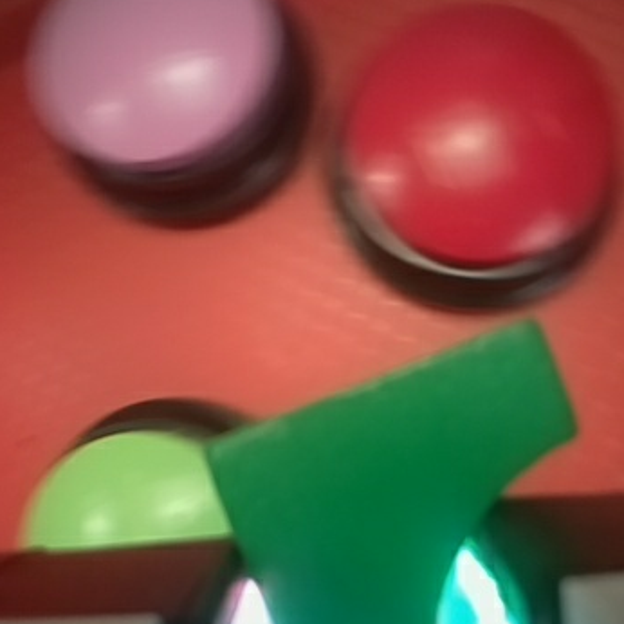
I'm curious how wide the red button is.
69 mm
What's the depth of the red button in this frame?
148 mm or so.
